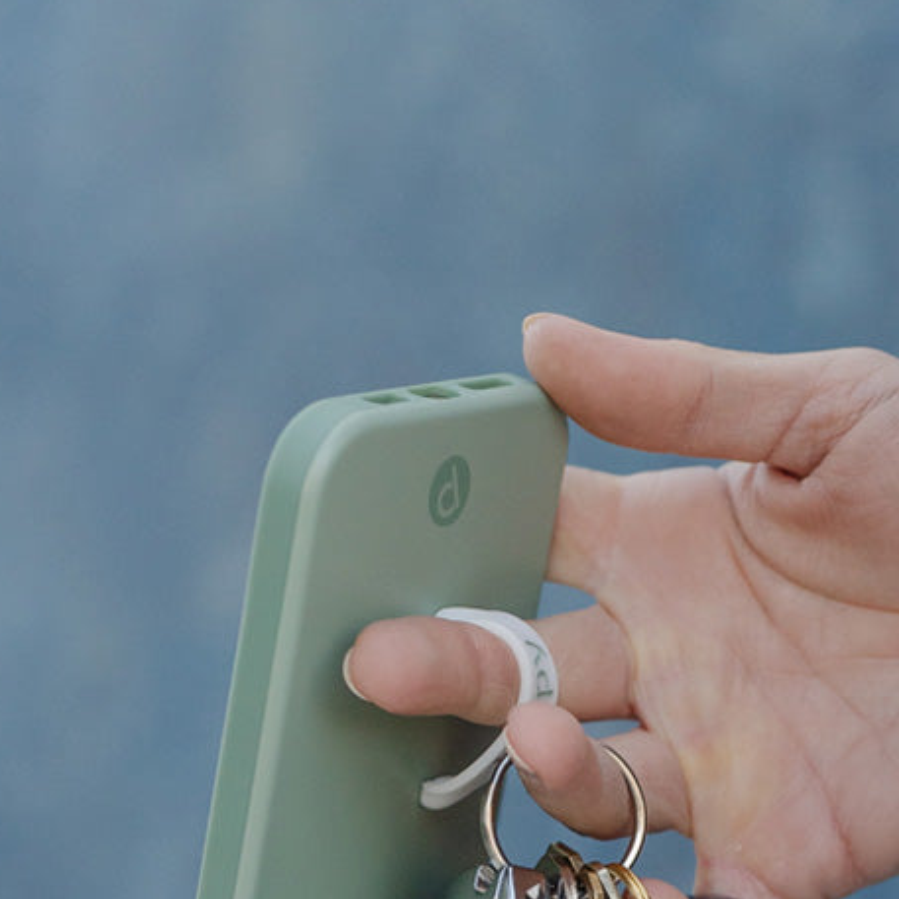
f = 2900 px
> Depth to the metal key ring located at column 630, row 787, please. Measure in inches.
20.3
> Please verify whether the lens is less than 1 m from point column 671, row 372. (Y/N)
Y.
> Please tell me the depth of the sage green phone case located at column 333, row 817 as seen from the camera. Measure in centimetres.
50.6
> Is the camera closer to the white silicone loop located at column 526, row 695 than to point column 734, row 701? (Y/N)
Y.
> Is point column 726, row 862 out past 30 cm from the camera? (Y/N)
Y.
